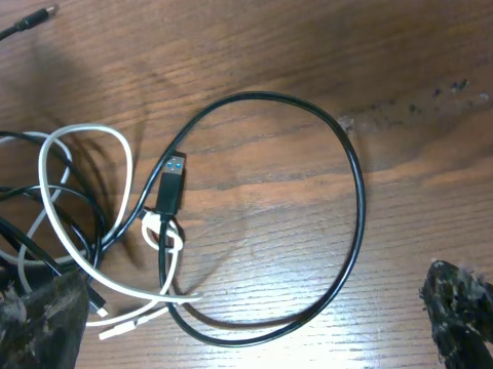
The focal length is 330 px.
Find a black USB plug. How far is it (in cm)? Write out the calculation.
Position in the image: (169, 195)
Opposite edges: (166, 216), (176, 155)
Span in pixels = sqrt((176 - 166)^2 + (216 - 155)^2) = 62 px
Real span: about 4.2 cm
Depth = focal length * real span / span in pixels = 330 * 4.2 / 62 = 22.4 cm
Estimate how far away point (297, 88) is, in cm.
20.9
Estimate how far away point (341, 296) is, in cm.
20.3
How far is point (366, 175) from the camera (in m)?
0.20
